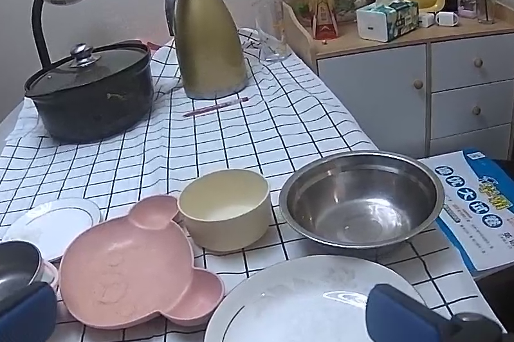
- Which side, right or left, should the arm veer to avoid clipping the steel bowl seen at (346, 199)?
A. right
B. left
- B
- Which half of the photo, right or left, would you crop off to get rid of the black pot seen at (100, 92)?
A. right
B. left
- B
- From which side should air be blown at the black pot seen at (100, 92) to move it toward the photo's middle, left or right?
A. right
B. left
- B
